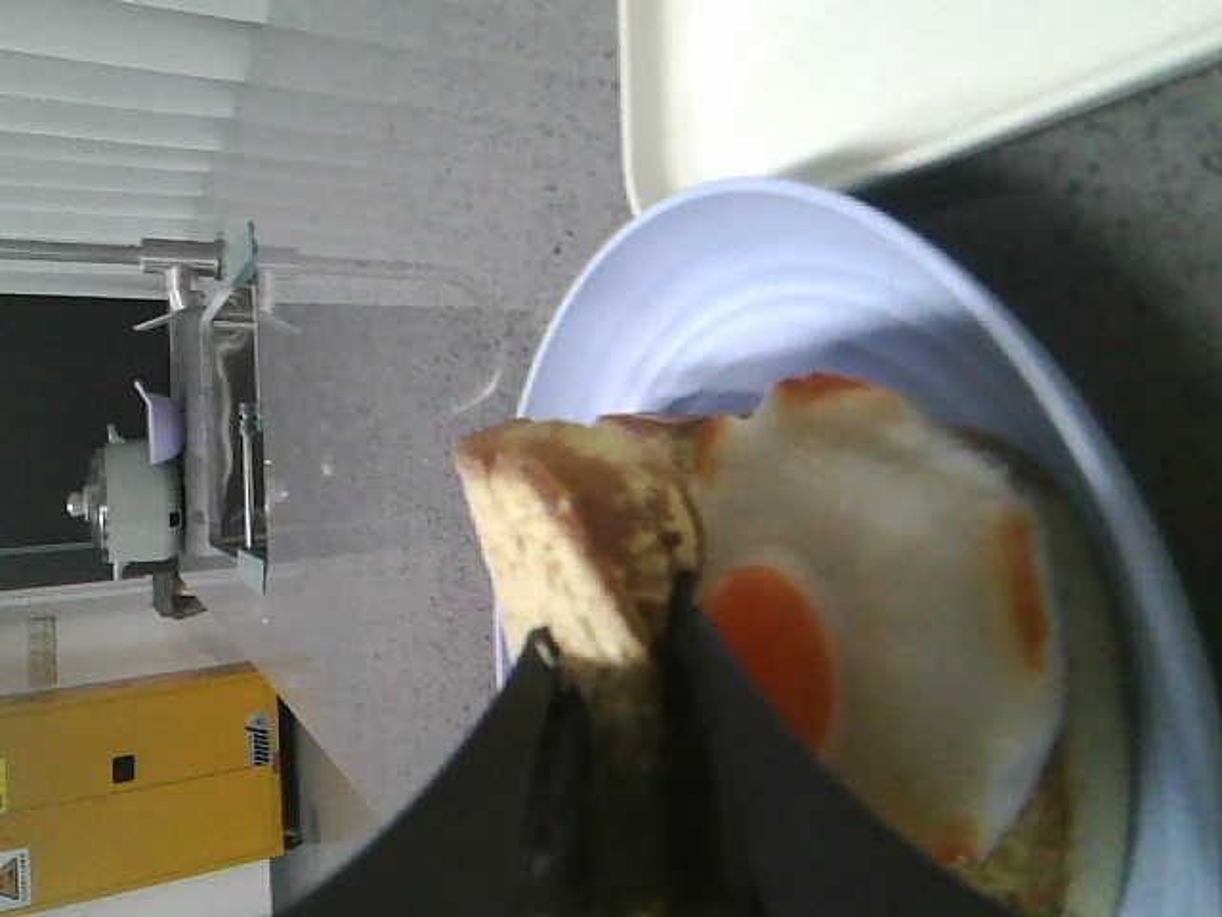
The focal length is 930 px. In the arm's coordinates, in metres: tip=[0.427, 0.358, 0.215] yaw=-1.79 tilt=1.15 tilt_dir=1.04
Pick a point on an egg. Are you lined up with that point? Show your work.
Egg: pixel (879, 631)
Spot straight below the gripper: (1005, 620)
Gap right in the picture: about 0.015 m (measured parallel to the ground, though from here the point appears left of the landing spot)
Gap up in the picture: about 0.007 m
Picture right, in the arm's axes = (cos(yaw), sin(yaw)) = (cos(-1.79), sin(-1.79)) = (-0.217, -0.976)
Picture up, in the arm's axes = (-sin(yaw), cos(yaw)) = (0.976, -0.217)
Move = gap right * picture right + gap up * picture up = 0.015 * (-0.217, -0.976) + 0.007 * (0.976, -0.217) = (0.004, -0.016) m
New position = tip + move = (0.427, 0.358) + (0.004, -0.016) = (0.431, 0.342) m
Distance to move = sqrt(0.004^2 + (-0.016)^2) = 0.016 m
Lined up (within 0.02 m)? 0.016 < 0.02, so yes
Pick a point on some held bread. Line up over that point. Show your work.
Held bread: pixel (575, 547)
Spot straight below the gripper: (1005, 620)
Gap right in the picture: about 0.016 m (measured parallel to the ground, though from here the point appears left of the landing spot)
Gap up in the picture: about 0.023 m
Picture right, in the arm's axes = (cos(yaw), sin(yaw)) = (cos(-1.79), sin(-1.79)) = (-0.217, -0.976)
Picture up, in the arm's axes = (-sin(yaw), cos(yaw)) = (0.976, -0.217)
Move = gap right * picture right + gap up * picture up = 0.016 * (-0.217, -0.976) + 0.023 * (0.976, -0.217) = (0.019, -0.021) m
New position = tip + move = (0.427, 0.358) + (0.019, -0.021) = (0.446, 0.337) m
Distance to move = sqrt(0.019^2 + (-0.021)^2) = 0.028 m
Lined up already (within 0.02 m)? 0.028 >= 0.02, so no
